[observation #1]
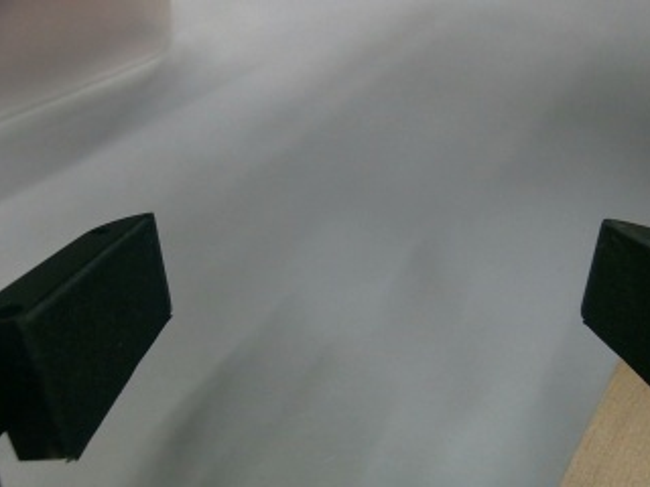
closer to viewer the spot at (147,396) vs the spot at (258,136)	spot at (147,396)
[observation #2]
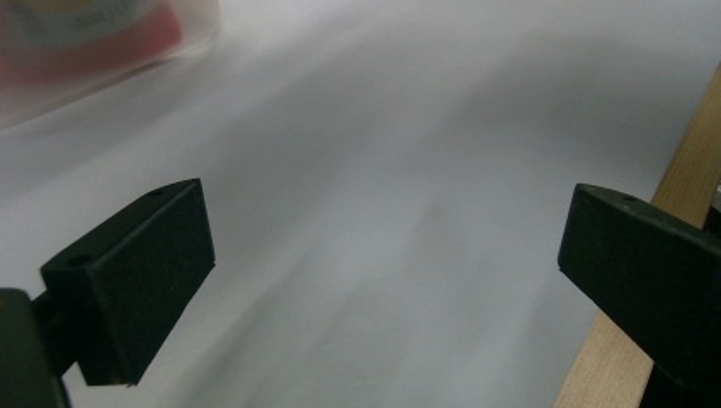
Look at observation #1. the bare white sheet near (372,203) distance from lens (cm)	17.1
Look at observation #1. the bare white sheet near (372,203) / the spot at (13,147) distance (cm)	13.7
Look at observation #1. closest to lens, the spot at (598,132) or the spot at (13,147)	spot at (13,147)
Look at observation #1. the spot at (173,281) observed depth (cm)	14.6
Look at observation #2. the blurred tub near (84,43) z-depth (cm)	15.3
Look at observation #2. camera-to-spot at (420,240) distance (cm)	15.0
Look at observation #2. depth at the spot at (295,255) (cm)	14.1
